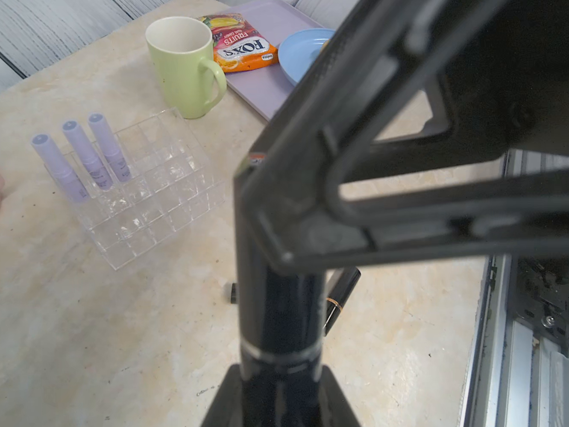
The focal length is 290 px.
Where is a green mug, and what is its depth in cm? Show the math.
Location: (179, 38)
Endpoints: (158, 74), (212, 58)
Size in the image = sqrt((212 - 158)^2 + (74 - 58)^2) = 56 px
True size: about 7.3 cm
Distance from the camera = focal length * true size / size in the image = 290 * 7.3 / 56 = 37.8 cm
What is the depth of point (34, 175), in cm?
34.7
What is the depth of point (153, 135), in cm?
40.2
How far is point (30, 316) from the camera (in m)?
0.269
